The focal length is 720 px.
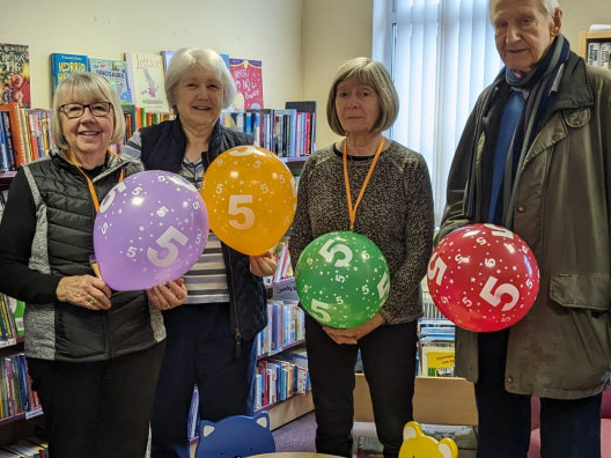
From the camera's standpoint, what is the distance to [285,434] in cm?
382

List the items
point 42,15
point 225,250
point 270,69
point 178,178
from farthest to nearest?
point 270,69, point 42,15, point 225,250, point 178,178

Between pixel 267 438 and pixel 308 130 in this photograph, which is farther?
pixel 308 130

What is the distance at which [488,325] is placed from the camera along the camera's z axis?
1.89m

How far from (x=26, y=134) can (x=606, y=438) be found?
7.57 ft

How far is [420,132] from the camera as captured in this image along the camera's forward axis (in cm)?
458

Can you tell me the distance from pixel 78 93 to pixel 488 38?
303 centimetres

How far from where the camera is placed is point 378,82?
2.23 metres

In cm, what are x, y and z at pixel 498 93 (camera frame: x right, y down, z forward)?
(54, -38, 207)

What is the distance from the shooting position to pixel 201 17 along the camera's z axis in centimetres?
387

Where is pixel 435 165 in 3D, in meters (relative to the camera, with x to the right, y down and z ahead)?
(0.81, -0.39, 4.59)

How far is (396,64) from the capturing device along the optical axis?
4.60 metres

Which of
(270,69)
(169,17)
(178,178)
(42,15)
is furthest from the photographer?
(270,69)

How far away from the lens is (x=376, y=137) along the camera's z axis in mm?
2339

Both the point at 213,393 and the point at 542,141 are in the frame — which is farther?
the point at 213,393

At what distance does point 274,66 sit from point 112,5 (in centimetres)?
141

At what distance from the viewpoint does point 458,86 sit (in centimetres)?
445

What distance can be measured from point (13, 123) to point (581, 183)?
73.4 inches

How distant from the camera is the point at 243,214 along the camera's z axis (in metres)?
2.07

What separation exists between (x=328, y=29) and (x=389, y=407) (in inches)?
122

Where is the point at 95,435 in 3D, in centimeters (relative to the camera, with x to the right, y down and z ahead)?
(-60, 59, 202)

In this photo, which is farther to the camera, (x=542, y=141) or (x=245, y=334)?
(x=245, y=334)

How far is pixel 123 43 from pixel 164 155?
1.35m
